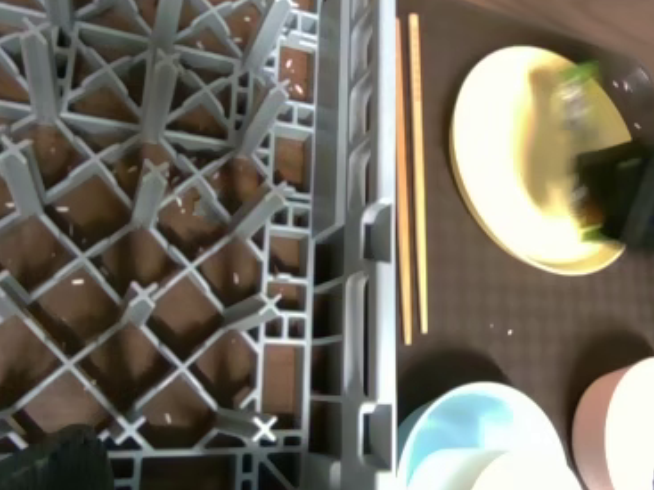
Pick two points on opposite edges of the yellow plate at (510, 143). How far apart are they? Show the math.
Physical span ≈ 17.7 cm
Edges: (533, 265), (543, 49)
Apparent span = √((543 - 533)² + (265 - 49)²) = 216 px
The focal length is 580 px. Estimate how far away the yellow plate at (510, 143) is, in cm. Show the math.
Depth = focal length · physical span / apparent span = 580 · 17.7 / 216 = 47.5 cm
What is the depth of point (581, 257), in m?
0.455
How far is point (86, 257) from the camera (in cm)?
29.2
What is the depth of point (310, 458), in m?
0.319
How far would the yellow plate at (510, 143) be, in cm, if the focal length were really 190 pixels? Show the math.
Depth = focal length · physical span / apparent span = 190 · 17.7 / 216 = 15.6 cm
